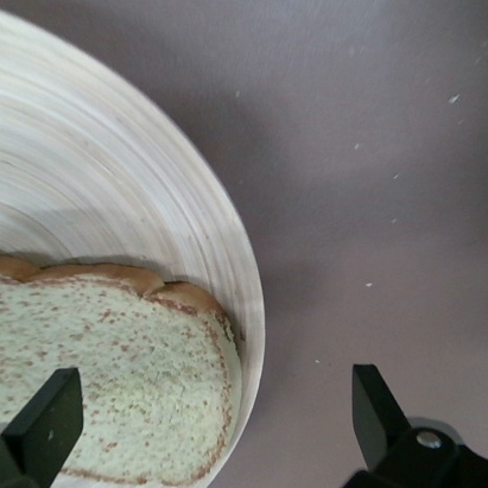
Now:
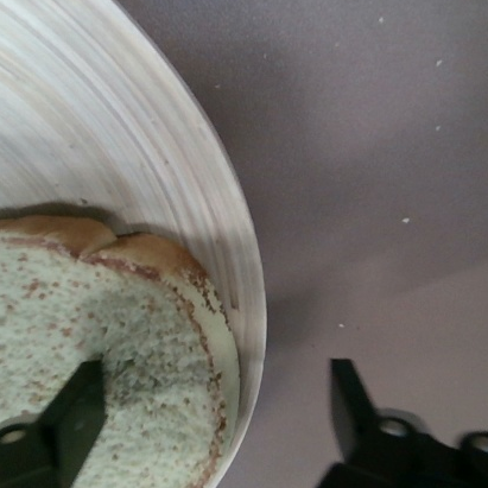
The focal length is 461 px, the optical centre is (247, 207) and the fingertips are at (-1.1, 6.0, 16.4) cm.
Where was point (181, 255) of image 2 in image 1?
[210, 300]
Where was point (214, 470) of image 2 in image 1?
[219, 456]
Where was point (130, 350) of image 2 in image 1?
[168, 364]
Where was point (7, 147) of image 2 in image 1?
[97, 217]
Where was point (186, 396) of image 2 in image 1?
[205, 399]
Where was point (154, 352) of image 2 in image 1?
[186, 366]
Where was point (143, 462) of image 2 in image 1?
[167, 449]
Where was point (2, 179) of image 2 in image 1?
[88, 237]
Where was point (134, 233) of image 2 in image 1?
[177, 281]
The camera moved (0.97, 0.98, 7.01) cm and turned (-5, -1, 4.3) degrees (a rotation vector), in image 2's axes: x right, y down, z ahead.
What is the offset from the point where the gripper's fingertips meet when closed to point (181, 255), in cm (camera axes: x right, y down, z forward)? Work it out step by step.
Same point in image 1: (210, 300)
Lens distortion: small
Corrected for the turn = (210, 300) rotated by (5, 1, -4.3) degrees = (224, 261)
Parallax in x = 224 − 181 = 43 px
Pixels from centre = 224 − 247 = -23 px
Depth = (focal length × move right − pixels from centre × move ahead) / parallax = (461 × 0.97 − (-23) × 7.01) / 43 = (447.17 − (-161.23)) / 43 = 608.4 / 43 = 14.1 cm
Right of the camera = (x − centre x) × depth / focal length = (181 − 247) × 14.1 / 461 = -2.0 cm
Down from the camera = (y − centre y) × depth / focal length = (255 − 207) × 14.1 / 461 = 1.5 cm
From the fingertips = (right, down, depth) − fingertips = (-2.0, 1.5, 14.1) − (-1.1, 6.0, 16.4) = (-0.9, -4.5, -2.3) cm
Is that point where the fingertips would close? no
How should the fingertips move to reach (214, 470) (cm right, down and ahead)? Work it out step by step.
Same point in image 1: (219, 456)
Lens distortion: small
Corrected for the turn = (219, 456) rotated by (5, 1, -4.3) degrees = (245, 407)
Parallax in y = 407 − 470 = -63 px
Pixels from centre = 407 − 207 = 200 px
Depth = (focal length × move down − pixels from centre × move ahead) / parallax = (461 × 0.98 − 200 × 7.01) / (-63) = (451.78 − 1402) / (-63) = -950.22 / (-63) = 15.1 cm
Right of the camera = (x − centre x) × depth / focal length = (214 − 247) × 15.1 / 461 = -1.1 cm
Down from the camera = (y − centre y) × depth / focal length = (470 − 207) × 15.1 / 461 = 8.6 cm
From the fingertips = (right, down, depth) − fingertips = (-1.1, 8.6, 15.1) − (-1.1, 6.0, 16.4) = (0.0, 2.6, -1.3) cm
Is that point where the fingertips would close? no
